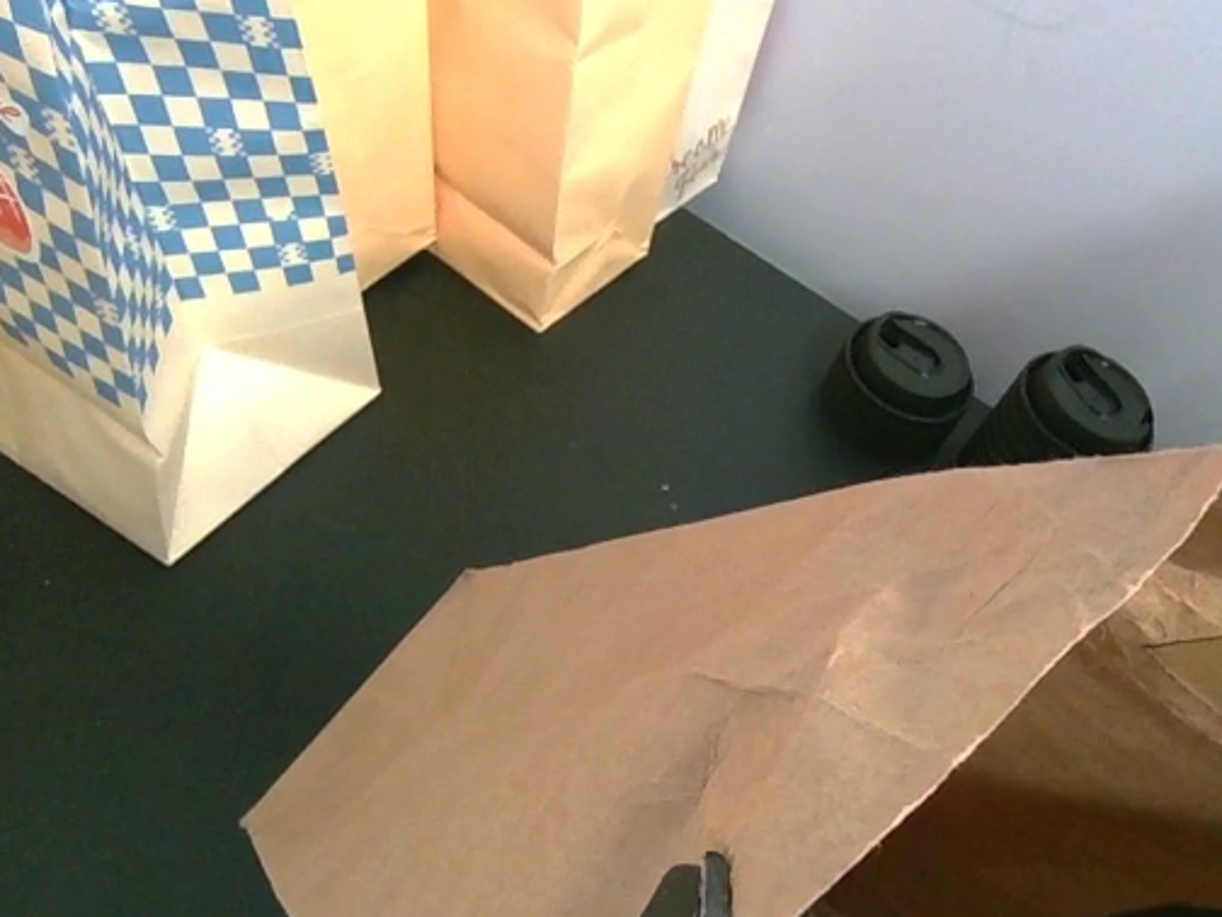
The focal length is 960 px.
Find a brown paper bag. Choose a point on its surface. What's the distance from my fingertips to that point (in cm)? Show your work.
Where the fingertips would meet: at (727, 915), depth: about 9.6 cm
Brown paper bag: at (558, 93), depth: about 46.2 cm
Forward = object depth - fingertip depth = 46.2 - 9.6 = 36.6 cm
Right of the fingertips: about -8.0 cm
Down from the fingertips: about -27.4 cm
Total distance = sqrt(forward^2 + right^2 + down^2) = sqrt(36.6^2 + (-8.0)^2 + (-27.4)^2) = 46.4 cm
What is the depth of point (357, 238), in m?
0.527
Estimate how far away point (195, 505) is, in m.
0.455
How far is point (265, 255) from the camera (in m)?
0.419
